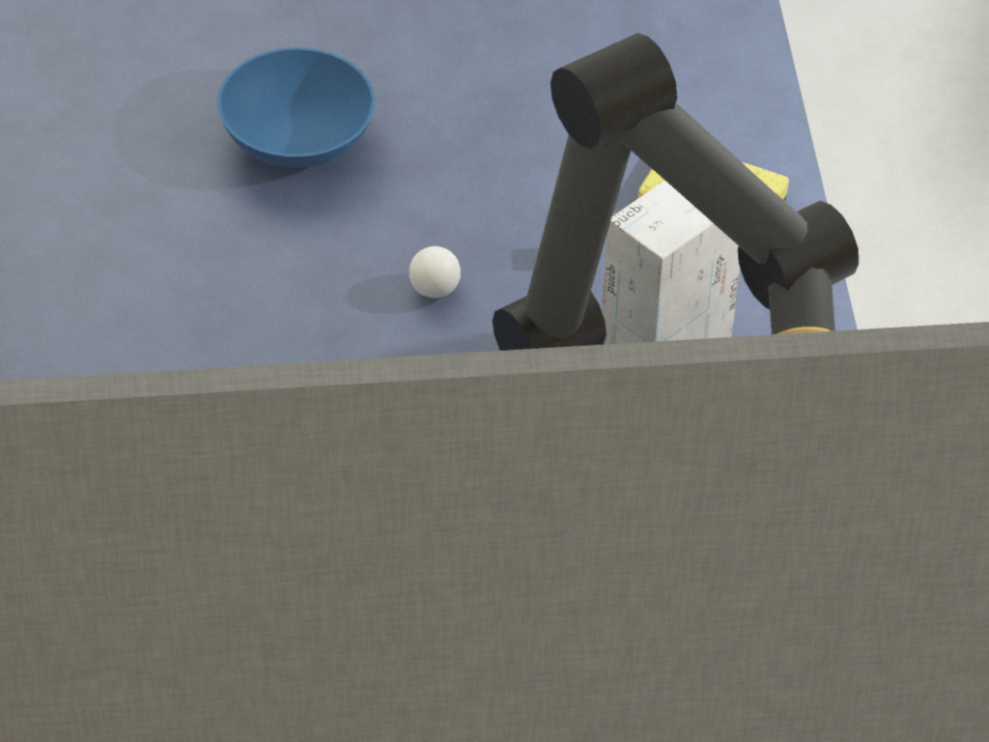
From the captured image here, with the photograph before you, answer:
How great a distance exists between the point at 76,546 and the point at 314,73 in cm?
88.4

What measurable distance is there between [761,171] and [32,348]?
0.64m

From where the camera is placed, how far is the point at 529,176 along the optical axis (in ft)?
9.49

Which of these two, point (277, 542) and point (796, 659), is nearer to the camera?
point (277, 542)

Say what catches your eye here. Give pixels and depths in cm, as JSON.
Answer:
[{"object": "ball", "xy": [435, 271], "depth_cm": 276.1}]

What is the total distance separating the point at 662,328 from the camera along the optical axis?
8.751 ft

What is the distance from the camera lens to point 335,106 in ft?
9.61

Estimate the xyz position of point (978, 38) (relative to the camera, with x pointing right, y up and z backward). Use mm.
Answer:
(572, 393, -3942)

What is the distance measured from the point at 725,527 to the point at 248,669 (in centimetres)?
33.8

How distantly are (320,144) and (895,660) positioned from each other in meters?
0.82

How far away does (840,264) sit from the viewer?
2.45 metres

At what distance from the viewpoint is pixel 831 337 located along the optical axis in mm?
2086

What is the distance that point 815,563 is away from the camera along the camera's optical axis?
223.4 cm

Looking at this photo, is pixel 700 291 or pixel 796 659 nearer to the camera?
pixel 796 659

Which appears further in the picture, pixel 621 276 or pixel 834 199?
pixel 834 199

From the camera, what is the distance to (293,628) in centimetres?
222.7

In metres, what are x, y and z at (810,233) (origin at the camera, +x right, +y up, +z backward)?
(0.231, 0.101, -2.439)

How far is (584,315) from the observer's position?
2.58m
